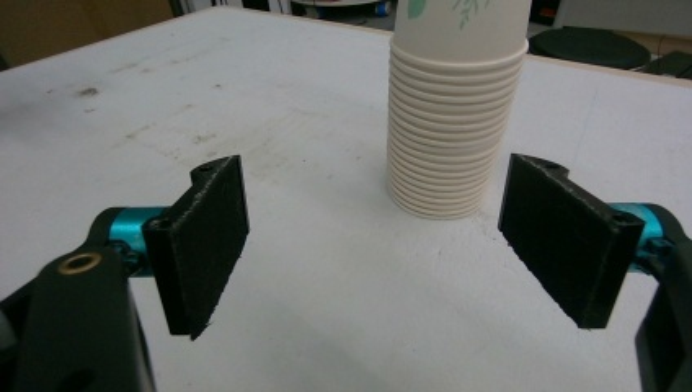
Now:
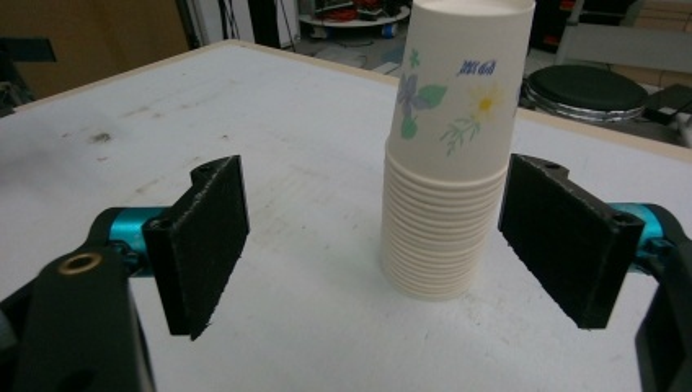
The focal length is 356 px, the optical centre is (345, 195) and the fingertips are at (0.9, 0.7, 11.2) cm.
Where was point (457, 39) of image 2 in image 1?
out of view
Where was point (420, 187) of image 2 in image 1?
[429, 73]
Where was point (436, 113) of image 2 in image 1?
out of view
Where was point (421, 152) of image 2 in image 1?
[431, 30]
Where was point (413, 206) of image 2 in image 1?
[422, 100]
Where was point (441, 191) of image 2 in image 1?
[452, 76]
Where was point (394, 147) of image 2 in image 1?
[400, 37]
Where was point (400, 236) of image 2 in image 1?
[408, 143]
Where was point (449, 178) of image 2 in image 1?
[462, 59]
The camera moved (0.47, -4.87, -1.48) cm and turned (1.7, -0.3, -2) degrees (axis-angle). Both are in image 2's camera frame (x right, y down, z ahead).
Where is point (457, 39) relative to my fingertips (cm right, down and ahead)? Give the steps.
In image 1: out of view, so can't triangulate
Estimated depth ≈ 14.7 cm
Right of the camera = (x - centre x) × depth / focal length = (457 - 345) × 14.7 / 356 = 4.6 cm
Down from the camera = (y - centre y) × depth / focal length = (39 - 195) × 14.7 / 356 = -6.4 cm
Offset = (right, down, depth) - fingertips = (4.6, -6.4, 14.7) - (0.9, 0.7, 11.2) = (3.7, -7.1, 3.5) cm
Between the fingers? no
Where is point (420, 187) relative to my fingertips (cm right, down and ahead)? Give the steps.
In image 1: (429, 73)
Lens distortion: small
Without the rotation = (429, 73) rotated by (-1.7, 0.3, 2) degrees = (434, 88)
Parallax in y = 88 - 187 = -99 px
Pixels from centre = 88 - 195 = -107 px
Depth = (focal length × move down - pixels from centre × move ahead) / parallax = (356 × (-4.87) - (-107) × (-1.48)) / (-99) = (-1733.72 - 158.36) / (-99) = -1892.08 / (-99) = 19.1 cm
Right of the camera = (x - centre x) × depth / focal length = (420 - 345) × 19.1 / 356 = 4.0 cm
Down from the camera = (y - centre y) × depth / focal length = (187 - 195) × 19.1 / 356 = -0.4 cm
Offset = (right, down, depth) - fingertips = (4.0, -0.4, 19.1) - (0.9, 0.7, 11.2) = (3.1, -1.1, 7.9) cm
Between the fingers? no
